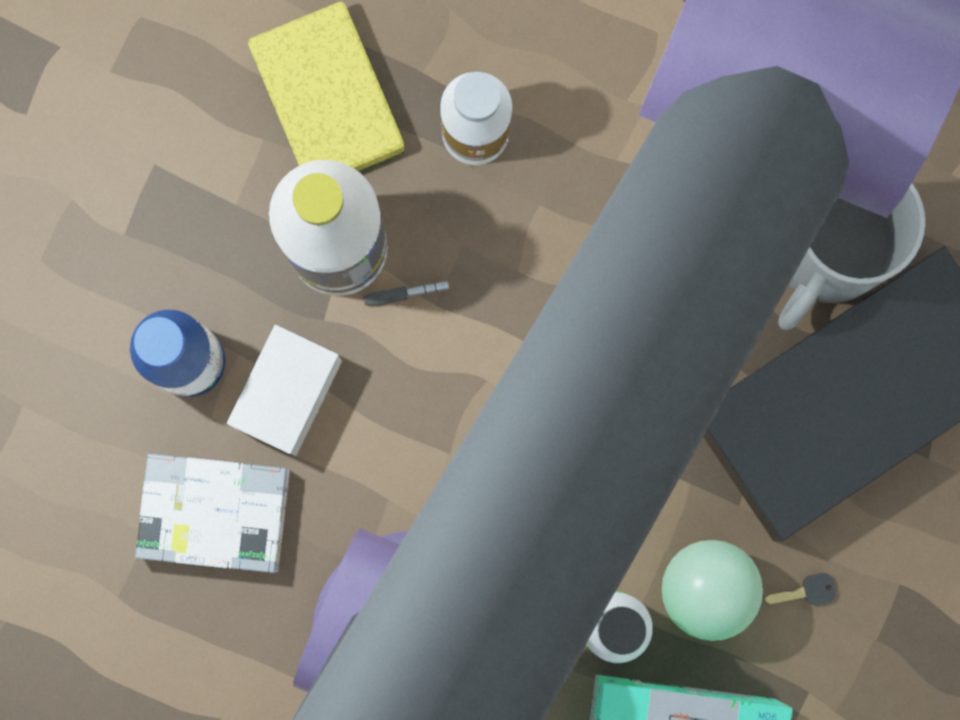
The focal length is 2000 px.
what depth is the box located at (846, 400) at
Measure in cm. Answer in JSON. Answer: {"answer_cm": 134}
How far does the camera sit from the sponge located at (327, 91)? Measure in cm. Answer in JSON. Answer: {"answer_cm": 137}
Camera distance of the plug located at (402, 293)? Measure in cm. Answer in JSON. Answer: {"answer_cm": 138}
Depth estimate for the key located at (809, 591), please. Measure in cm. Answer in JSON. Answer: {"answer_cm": 137}
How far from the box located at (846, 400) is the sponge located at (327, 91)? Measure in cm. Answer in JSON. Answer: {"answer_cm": 41}
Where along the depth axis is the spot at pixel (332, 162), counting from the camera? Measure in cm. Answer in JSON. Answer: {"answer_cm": 125}
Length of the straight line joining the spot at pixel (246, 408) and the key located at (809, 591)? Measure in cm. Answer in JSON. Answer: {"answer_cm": 40}
